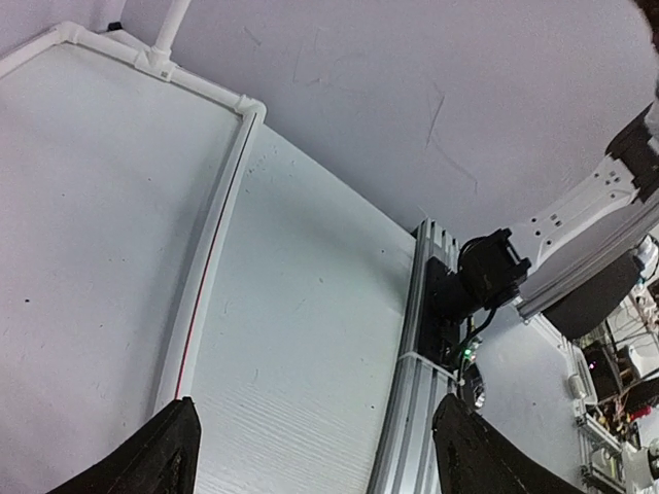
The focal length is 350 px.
| measured depth of the spot at [66, 227] | 27.4 cm |
| far object the spot at [82, 222] vs the spot at [413, 133] | the spot at [413, 133] |
| the spot at [143, 406] z-depth | 22.9 cm |
| lens-to-spot at [144, 258] distance | 30.8 cm |
| deeper object, the spot at [197, 191] vs the spot at [23, 198] | the spot at [197, 191] |
| the spot at [66, 227] ↔ the spot at [197, 191] distance | 16.4 cm |
